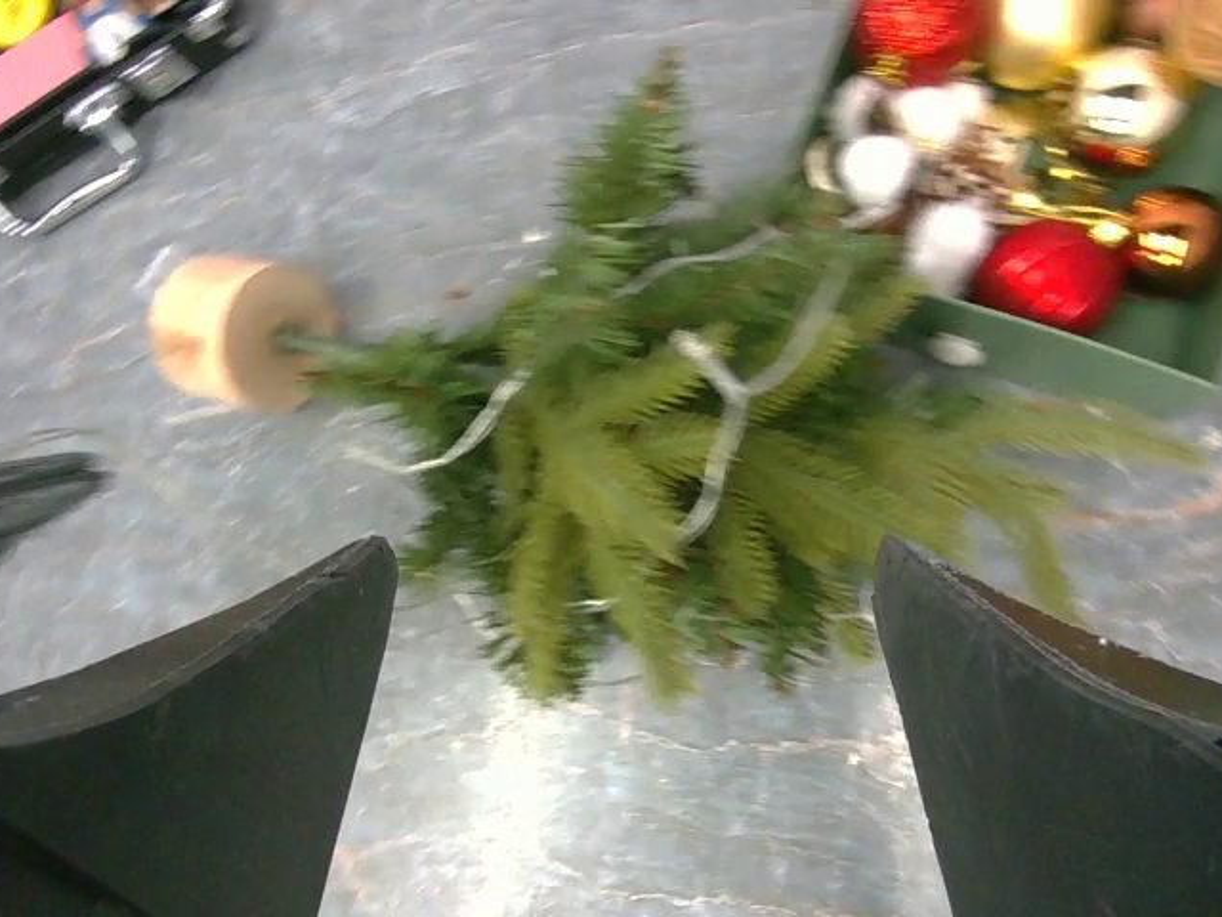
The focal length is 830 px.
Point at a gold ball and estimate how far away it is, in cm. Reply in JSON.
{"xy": [1056, 39], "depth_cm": 34.7}
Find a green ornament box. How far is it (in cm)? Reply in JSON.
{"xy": [1158, 381], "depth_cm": 30.3}
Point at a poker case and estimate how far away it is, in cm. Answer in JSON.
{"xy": [73, 128], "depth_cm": 49.9}
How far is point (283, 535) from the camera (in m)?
0.446
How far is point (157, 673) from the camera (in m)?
0.086
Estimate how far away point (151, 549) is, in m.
0.465
